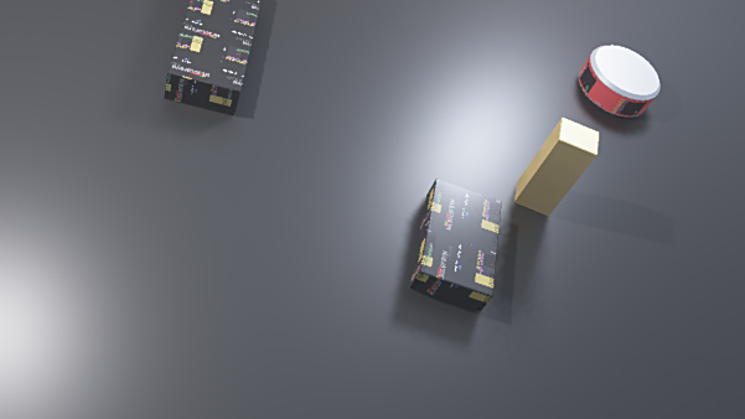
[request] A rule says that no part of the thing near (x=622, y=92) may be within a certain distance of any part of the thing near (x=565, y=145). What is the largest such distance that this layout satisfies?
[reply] Roughly 16.1 cm
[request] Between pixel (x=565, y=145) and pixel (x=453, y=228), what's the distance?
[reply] Roughly 12.3 cm
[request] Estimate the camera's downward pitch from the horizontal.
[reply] Roughly 48°
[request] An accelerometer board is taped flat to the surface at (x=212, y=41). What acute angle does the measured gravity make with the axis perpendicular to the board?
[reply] Roughly 0°
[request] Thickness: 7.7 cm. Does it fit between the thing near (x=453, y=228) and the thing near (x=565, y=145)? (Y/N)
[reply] N
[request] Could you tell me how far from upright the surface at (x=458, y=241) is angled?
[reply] Roughly 90°
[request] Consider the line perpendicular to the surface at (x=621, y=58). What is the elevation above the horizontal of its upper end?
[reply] Roughly 90°
